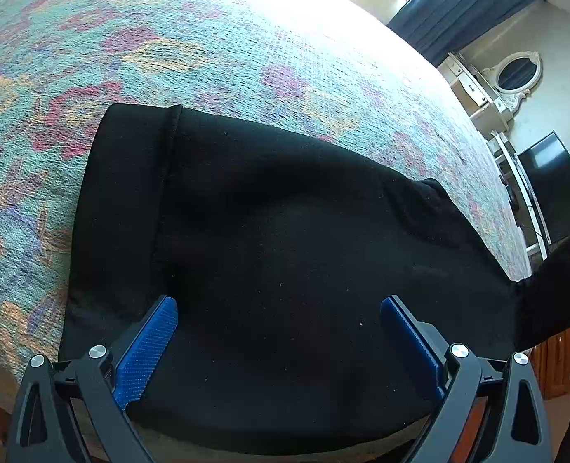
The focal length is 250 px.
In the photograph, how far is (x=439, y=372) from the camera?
0.185ft

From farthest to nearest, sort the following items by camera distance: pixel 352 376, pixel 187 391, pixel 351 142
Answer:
pixel 351 142 → pixel 352 376 → pixel 187 391

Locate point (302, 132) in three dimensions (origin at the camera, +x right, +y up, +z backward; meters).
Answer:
(0.015, 0.081, -0.198)

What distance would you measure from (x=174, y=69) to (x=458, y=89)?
2.757 m

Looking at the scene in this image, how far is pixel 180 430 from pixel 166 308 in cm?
5.8

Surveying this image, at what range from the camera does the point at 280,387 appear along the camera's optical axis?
0.368 feet

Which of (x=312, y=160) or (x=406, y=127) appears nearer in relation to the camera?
(x=312, y=160)

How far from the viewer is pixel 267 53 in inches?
9.18

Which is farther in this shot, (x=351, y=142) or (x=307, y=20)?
(x=307, y=20)

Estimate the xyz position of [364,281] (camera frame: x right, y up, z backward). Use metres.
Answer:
(0.052, -0.033, -0.158)

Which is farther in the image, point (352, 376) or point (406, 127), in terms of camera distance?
point (406, 127)

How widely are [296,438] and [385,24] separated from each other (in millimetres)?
3174

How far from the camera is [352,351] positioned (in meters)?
0.134

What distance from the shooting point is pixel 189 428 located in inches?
3.23

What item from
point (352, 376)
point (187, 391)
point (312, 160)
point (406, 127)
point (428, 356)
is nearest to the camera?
point (428, 356)

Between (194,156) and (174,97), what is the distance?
0.210 feet

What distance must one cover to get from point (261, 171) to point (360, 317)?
0.105 m

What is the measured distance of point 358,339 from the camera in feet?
0.452

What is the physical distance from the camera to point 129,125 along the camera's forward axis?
110 mm

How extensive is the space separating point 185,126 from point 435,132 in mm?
490

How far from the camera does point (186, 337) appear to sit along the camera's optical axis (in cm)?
10.3

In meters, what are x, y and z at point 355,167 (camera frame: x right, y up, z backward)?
(0.054, 0.048, -0.183)

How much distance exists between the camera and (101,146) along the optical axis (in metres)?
0.101
